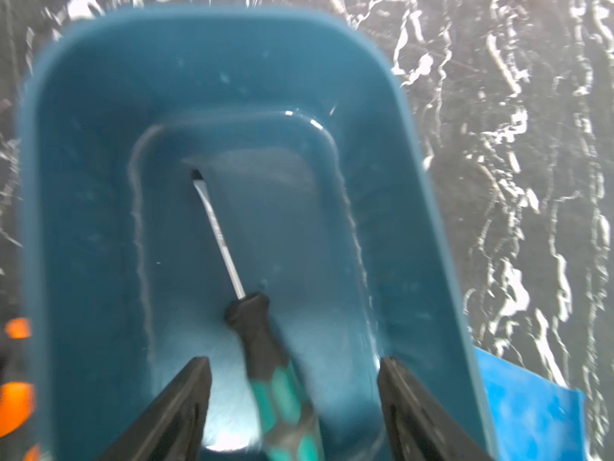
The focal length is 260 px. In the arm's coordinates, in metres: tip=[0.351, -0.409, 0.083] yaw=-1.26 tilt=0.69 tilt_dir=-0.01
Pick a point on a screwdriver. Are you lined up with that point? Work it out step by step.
Screwdriver: at (259, 331)
Spot straight below the gripper: (273, 338)
Offset right in the image ≈ -0.007 m
Offset up in the image ≈ 0.003 m
Image right, in the arm's axes = (cos(yaw), sin(yaw)) = (cos(-1.26), sin(-1.26)) = (0.306, -0.952)
Image up, in the arm's axes = (-sin(yaw), cos(yaw)) = (0.952, 0.306)
Move = offset right * image right + offset up * image up = -0.007 * (0.306, -0.952) + 0.003 * (0.952, 0.306) = (0.001, 0.008) m
Goal = tip + move = (0.351, -0.409) + (0.001, 0.008) = (0.352, -0.401) m
Distance to move = sqrt(0.001^2 + 0.008^2) = 0.008 m
Lined up (within 0.02 m)? 0.008 < 0.02, so yes
